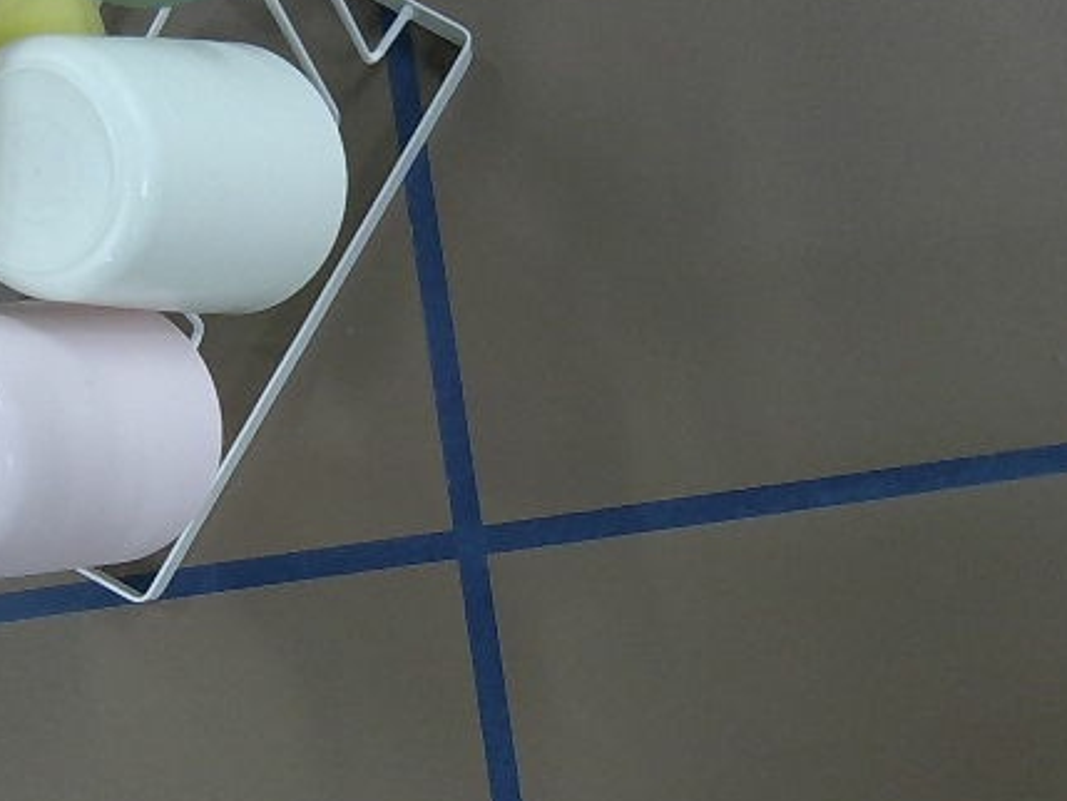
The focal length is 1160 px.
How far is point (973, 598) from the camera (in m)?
0.385
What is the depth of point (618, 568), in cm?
39.3
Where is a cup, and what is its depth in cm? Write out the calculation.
Pixel: (128, 172)
Edge pixels: (138, 306), (149, 40)
Size in pixels = √((149 - 138)² + (306 - 40)²) = 266 px
Actual size ≈ 6.1 cm
Depth = focal length · actual size / size in pixels = 1160 · 6.1 / 266 = 26.6 cm
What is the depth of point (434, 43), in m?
0.413
